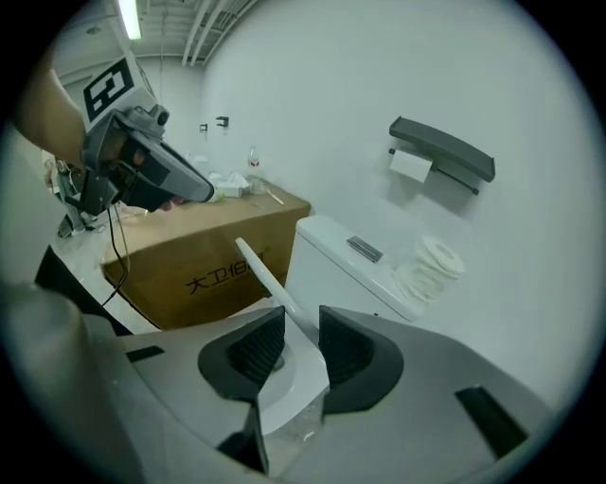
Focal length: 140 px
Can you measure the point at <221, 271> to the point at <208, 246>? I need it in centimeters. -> 14.1 centimeters
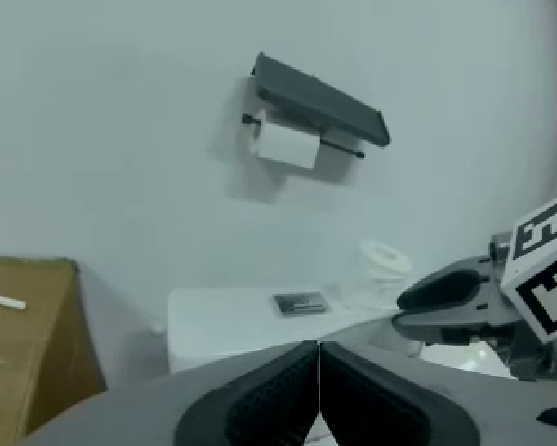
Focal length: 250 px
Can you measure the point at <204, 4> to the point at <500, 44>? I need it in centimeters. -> 93.1 centimeters
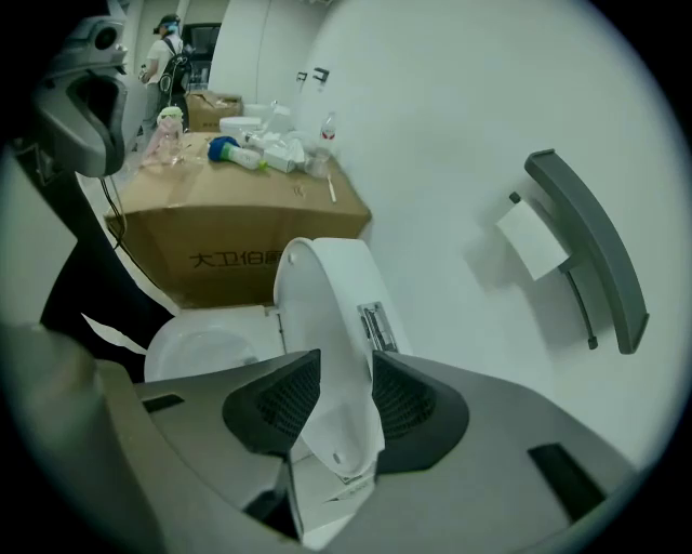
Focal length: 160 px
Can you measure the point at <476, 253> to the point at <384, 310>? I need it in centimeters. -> 22.7 centimeters
